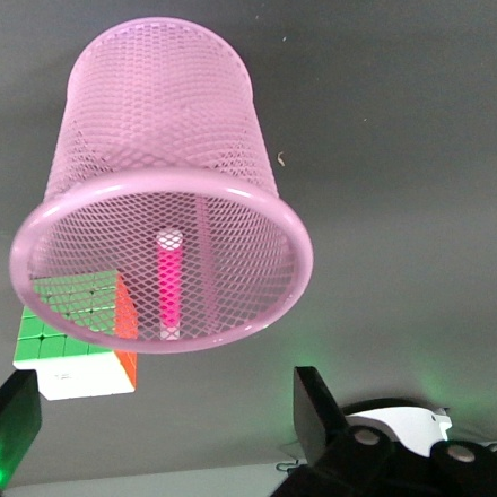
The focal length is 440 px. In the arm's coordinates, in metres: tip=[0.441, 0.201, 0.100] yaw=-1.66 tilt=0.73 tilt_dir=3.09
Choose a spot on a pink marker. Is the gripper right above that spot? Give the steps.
Pink marker: at (167, 282)
Going straight down, the gripper lands at: (166, 200)
Offset right in the image ≈ 0.000 m
Offset up in the image ≈ 0.017 m, after correcting for the viewing angle (in raw pixels, the point is below the landing spot)
Image right, in the arm's axes = (cos(yaw), sin(yaw)) = (cos(-1.66), sin(-1.66)) = (-0.089, -0.996)
Image up, in the arm's axes = (-sin(yaw), cos(yaw)) = (0.996, -0.089)
Move = offset right * image right + offset up * image up = 0.000 * (-0.089, -0.996) + 0.017 * (0.996, -0.089) = (0.017, -0.002) m
Goal = tip + move = (0.441, 0.201) + (0.017, -0.002) = (0.458, 0.199) m
Length of the move = sqrt(0.017^2 + (-0.002)^2) = 0.017 m
Lined up (within 0.02 m)? 0.017 < 0.02, so yes
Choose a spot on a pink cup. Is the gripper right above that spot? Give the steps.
Pink cup: at (159, 90)
Going straight down, the gripper lands at: (166, 200)
Offset right in the image ≈ 0.003 m
Offset up in the image ≈ 0.096 m
Image right, in the arm's axes = (cos(yaw), sin(yaw)) = (cos(-1.66), sin(-1.66)) = (-0.089, -0.996)
Image up, in the arm's axes = (-sin(yaw), cos(yaw)) = (0.996, -0.089)
Move = offset right * image right + offset up * image up = 0.003 * (-0.089, -0.996) + 0.096 * (0.996, -0.089) = (0.095, -0.012) m
Goal = tip + move = (0.441, 0.201) + (0.095, -0.012) = (0.536, 0.189) m
Length of the move = sqrt(0.095^2 + (-0.012)^2) = 0.096 m
Lined up (within 0.02 m)? 0.096 >= 0.02, so no
